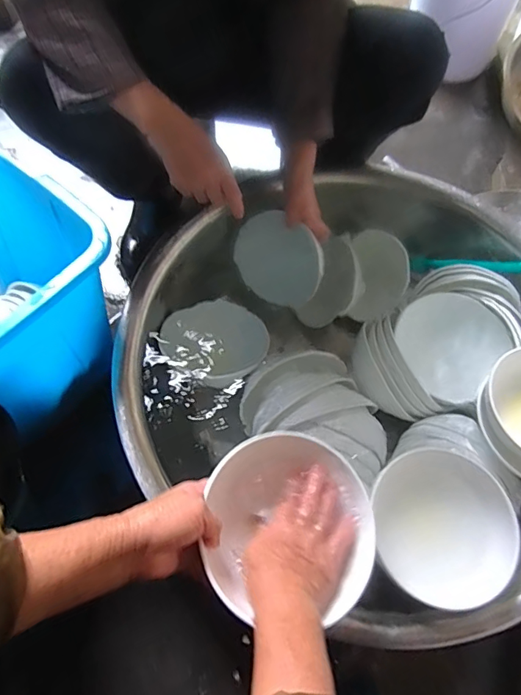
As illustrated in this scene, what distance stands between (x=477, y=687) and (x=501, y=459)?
12.56 inches

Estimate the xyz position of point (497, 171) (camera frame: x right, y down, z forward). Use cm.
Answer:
(57.8, -43.0, 108.8)

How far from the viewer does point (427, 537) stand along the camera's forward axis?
1.898 feet

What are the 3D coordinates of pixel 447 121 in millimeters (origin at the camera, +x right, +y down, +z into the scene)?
(489, -591, 1166)

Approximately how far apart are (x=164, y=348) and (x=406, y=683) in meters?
0.59

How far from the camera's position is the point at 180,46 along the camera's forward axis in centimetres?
69.3

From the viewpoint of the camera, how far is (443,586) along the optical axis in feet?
1.77

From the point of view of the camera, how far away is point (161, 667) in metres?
0.69

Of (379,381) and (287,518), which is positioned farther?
(379,381)

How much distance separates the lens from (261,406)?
684mm

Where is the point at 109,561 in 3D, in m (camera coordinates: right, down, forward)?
(-0.122, 0.174, 0.399)

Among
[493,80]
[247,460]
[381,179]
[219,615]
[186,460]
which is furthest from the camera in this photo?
[493,80]

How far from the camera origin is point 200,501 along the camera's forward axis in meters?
0.45

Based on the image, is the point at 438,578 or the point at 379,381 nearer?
the point at 438,578

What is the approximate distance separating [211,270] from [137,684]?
0.60m

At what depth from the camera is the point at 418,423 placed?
0.70m

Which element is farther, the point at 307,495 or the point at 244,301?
the point at 244,301

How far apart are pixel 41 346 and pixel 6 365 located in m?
0.05

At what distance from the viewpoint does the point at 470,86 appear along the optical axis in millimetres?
1182

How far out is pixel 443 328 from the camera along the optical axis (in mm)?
756

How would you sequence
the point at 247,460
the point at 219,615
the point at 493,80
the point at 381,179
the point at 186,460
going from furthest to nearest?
the point at 493,80, the point at 381,179, the point at 219,615, the point at 186,460, the point at 247,460

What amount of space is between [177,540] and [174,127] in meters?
0.46

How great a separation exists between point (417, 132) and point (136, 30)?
0.77m
